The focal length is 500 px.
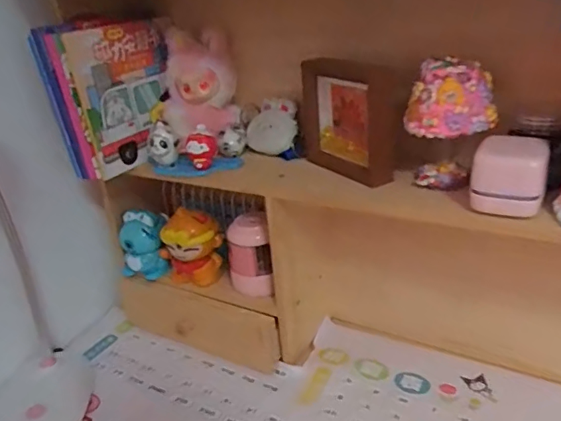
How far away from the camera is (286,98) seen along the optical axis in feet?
2.096

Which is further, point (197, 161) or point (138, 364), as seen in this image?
point (138, 364)

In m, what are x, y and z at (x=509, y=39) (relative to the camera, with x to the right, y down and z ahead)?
(0.232, -0.173, 0.506)

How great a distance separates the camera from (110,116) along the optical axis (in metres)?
0.613

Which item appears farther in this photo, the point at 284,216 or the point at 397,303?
the point at 397,303

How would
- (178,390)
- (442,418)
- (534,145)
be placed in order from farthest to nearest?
1. (178,390)
2. (442,418)
3. (534,145)

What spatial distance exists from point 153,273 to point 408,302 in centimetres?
36.0

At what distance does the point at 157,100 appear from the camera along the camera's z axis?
2.188 ft

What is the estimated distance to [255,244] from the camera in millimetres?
629

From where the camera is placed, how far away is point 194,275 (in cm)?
68.6

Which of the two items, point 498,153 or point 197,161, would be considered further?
point 197,161

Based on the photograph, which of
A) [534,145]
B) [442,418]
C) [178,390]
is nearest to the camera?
[534,145]

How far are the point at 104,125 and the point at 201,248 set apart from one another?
198 mm

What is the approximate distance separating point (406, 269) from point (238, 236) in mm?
225

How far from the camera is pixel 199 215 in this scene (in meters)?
0.647

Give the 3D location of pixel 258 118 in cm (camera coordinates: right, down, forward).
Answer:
(-2.9, -12.0, 65.3)

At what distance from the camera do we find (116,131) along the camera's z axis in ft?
2.051

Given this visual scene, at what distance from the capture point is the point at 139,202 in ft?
2.590

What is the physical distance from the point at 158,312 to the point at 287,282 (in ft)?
0.762

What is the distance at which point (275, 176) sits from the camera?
0.584 meters

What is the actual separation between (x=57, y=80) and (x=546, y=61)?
0.540 metres

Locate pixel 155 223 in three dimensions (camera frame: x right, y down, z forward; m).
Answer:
(-0.177, 0.019, 0.710)

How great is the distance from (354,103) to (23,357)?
546 mm
